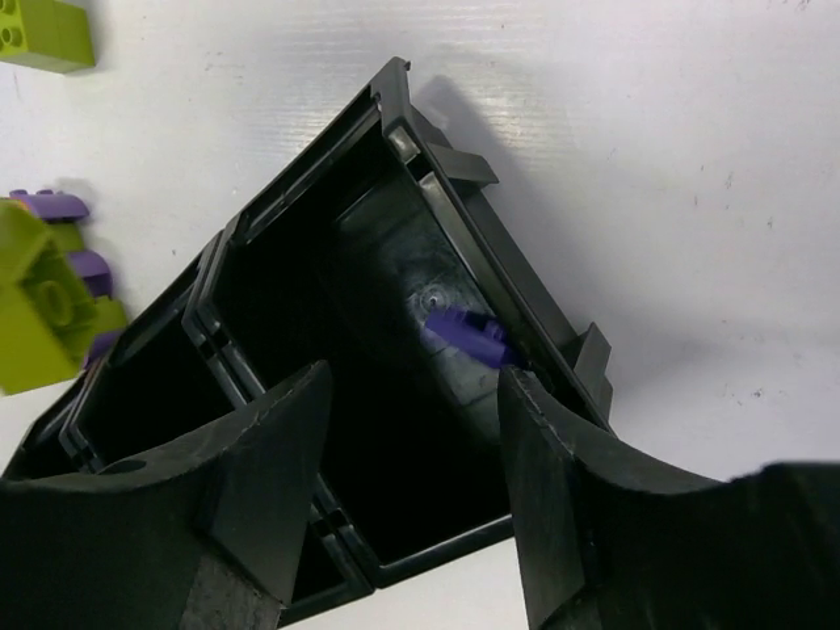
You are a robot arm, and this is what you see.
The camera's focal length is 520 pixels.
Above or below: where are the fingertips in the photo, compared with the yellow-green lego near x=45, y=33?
below

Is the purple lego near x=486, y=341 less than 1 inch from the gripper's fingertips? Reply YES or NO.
NO

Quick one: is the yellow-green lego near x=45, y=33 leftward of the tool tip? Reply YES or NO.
YES

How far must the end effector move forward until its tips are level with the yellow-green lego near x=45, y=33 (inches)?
approx. 8.4 inches

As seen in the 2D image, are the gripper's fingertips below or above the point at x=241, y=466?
above

